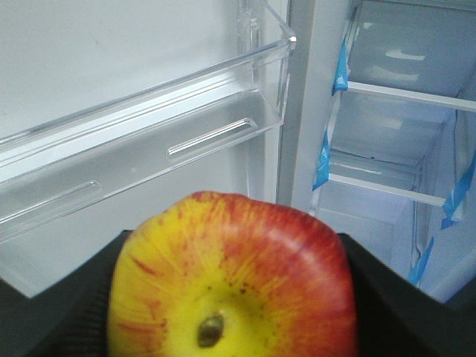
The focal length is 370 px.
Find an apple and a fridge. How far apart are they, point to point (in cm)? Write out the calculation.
Apple: pixel (228, 274), depth ≈ 8.8 cm
Fridge: pixel (280, 135), depth ≈ 45.8 cm
Gap in the image plane ≈ 8.6 cm
Depth gap = 45.8 - 8.8 = 37.0 cm
Distance = sqrt(gap in the image plane^2 + depth gap^2) = sqrt(8.6^2 + 37.0^2) = 38.0 cm
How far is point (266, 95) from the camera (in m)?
0.342
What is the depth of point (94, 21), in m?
0.271
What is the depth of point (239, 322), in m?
0.087
